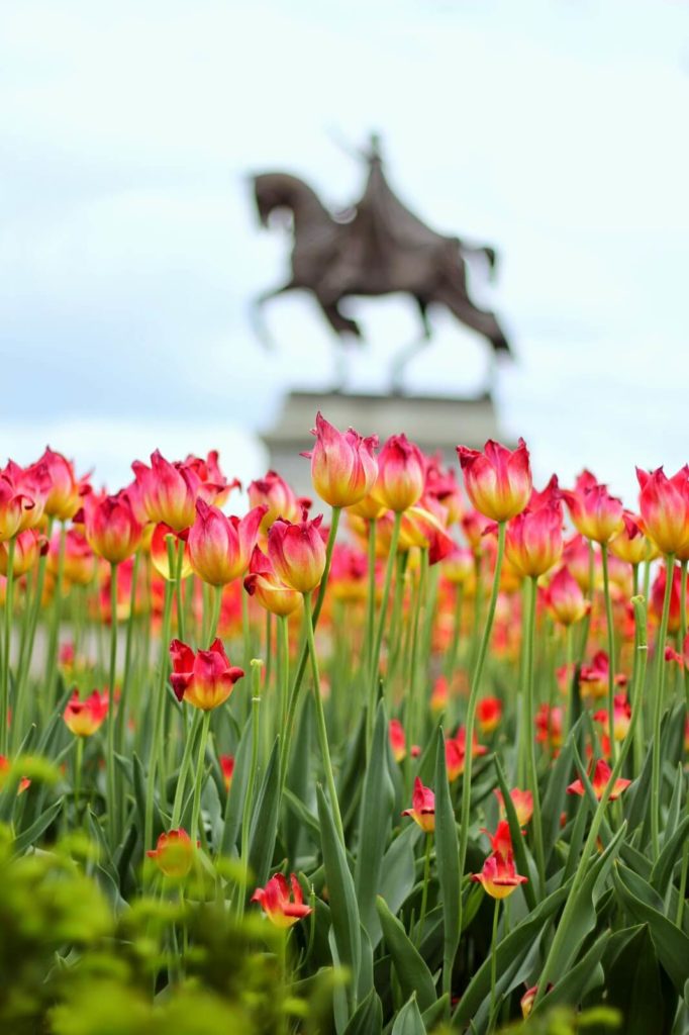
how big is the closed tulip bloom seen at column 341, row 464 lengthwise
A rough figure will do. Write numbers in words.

seven centimetres

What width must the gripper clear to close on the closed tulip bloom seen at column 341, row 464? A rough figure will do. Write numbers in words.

four centimetres

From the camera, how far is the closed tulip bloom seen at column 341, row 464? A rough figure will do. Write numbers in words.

one hundred twenty-two centimetres

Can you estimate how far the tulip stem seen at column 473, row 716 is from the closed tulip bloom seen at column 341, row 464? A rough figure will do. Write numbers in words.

twenty centimetres

